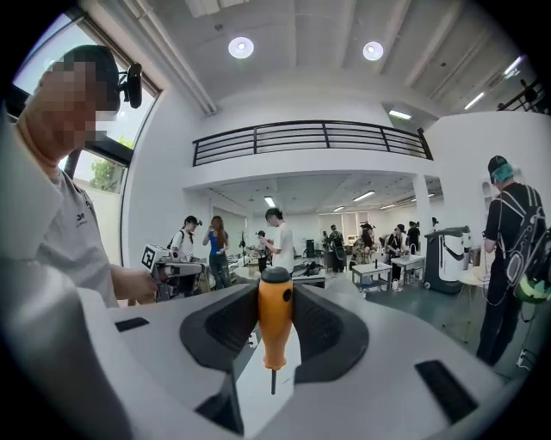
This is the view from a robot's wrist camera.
deeper object, the surface at (255, 272) vs the orange-handled screwdriver near (275, 319)	The surface at (255, 272)
depth at the surface at (225, 168)	2.36 meters
camera-to-surface at (290, 165) distance	2.23 meters
shallower of the surface at (380, 210) and the surface at (272, 103)	The surface at (272, 103)
range offset the surface at (250, 269) behind the surface at (200, 187)	1.96 meters
